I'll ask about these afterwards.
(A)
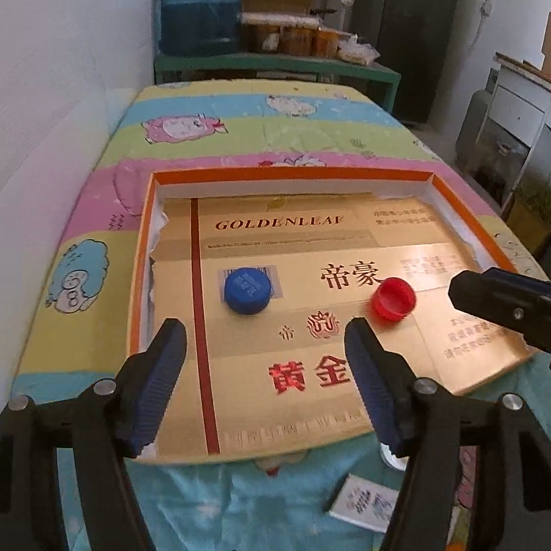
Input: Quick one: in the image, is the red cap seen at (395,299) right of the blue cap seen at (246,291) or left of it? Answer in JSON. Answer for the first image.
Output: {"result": "right"}
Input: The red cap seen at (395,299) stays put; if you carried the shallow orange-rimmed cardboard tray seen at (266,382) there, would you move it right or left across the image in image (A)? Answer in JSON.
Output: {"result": "right"}
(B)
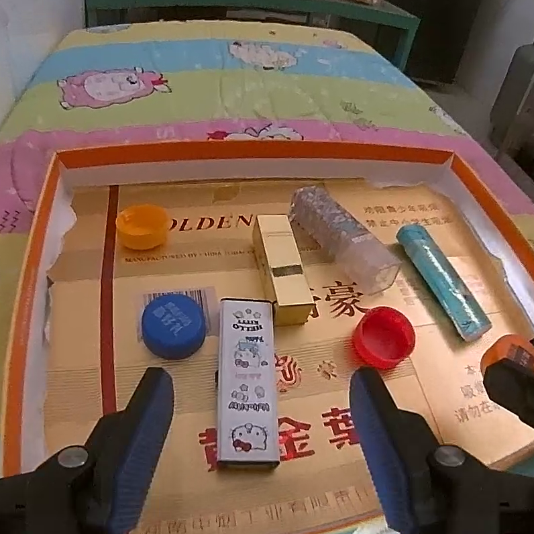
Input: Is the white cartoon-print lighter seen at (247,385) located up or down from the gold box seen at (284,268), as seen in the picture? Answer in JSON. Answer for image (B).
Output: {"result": "down"}
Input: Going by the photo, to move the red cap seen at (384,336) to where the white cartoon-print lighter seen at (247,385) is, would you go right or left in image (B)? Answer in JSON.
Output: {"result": "left"}
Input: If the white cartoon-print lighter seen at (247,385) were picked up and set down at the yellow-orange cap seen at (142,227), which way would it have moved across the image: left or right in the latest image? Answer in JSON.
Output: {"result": "left"}
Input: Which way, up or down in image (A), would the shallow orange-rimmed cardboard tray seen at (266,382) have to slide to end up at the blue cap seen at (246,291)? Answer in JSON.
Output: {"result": "up"}
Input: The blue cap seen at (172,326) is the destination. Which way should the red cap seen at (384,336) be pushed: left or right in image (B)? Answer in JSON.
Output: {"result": "left"}
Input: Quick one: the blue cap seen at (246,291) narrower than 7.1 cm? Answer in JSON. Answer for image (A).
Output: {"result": true}
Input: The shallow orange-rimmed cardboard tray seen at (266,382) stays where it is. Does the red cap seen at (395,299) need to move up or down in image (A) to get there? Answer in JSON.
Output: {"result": "down"}
